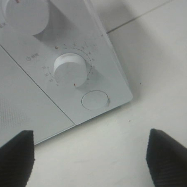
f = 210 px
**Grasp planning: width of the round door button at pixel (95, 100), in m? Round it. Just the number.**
0.04

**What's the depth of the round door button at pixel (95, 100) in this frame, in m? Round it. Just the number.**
0.27

